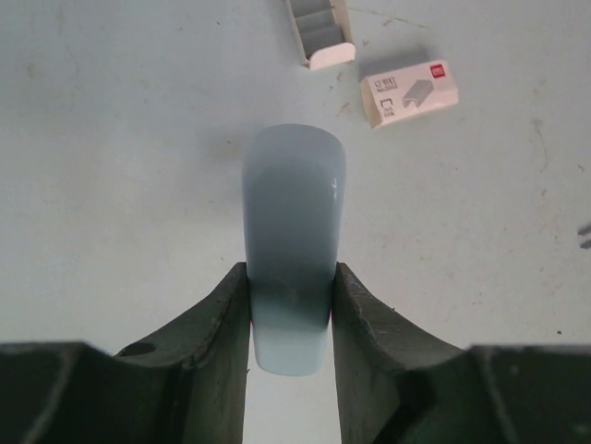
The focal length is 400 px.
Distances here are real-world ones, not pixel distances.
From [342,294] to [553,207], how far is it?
27.1 cm

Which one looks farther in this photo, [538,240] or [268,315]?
[538,240]

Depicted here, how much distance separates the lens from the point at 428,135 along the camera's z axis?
10.62 inches

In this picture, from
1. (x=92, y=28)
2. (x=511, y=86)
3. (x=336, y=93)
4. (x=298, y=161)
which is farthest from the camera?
(x=511, y=86)

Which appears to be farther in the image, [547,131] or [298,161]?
[547,131]

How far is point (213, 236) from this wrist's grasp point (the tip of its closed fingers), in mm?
111

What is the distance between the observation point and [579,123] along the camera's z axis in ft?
0.978

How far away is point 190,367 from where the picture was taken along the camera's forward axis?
0.061 m

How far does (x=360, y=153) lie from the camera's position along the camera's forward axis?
0.261 metres

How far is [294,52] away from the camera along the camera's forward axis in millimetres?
239

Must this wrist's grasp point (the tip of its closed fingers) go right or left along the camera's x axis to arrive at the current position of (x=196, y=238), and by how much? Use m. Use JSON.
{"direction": "left", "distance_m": 0.060}

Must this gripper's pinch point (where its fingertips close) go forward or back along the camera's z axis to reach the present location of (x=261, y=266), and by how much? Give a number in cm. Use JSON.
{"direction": "back", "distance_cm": 3.0}

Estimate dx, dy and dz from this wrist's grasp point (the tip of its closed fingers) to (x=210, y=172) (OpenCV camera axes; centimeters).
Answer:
(-5.0, -4.8, 9.1)

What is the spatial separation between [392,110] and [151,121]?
0.464 ft

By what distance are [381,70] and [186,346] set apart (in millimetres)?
229

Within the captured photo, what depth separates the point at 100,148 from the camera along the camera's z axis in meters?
0.223

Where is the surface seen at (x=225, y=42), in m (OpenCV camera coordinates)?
(-0.040, -0.104, 0.229)

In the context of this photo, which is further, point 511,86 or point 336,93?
point 511,86

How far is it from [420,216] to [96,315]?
8.72 inches

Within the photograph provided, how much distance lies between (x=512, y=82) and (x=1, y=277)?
35.0cm

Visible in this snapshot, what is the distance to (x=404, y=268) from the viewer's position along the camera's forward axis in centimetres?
28.5

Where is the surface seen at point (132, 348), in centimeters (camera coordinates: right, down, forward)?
(-3.0, 2.3, 7.2)

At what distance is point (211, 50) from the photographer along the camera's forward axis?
0.746 feet

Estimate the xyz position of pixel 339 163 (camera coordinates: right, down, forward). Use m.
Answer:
(0.011, -0.015, 0.104)

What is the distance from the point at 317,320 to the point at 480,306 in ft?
0.732

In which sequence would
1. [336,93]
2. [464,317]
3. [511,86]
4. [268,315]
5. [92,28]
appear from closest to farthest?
1. [268,315]
2. [92,28]
3. [336,93]
4. [511,86]
5. [464,317]

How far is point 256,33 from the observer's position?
9.12 inches
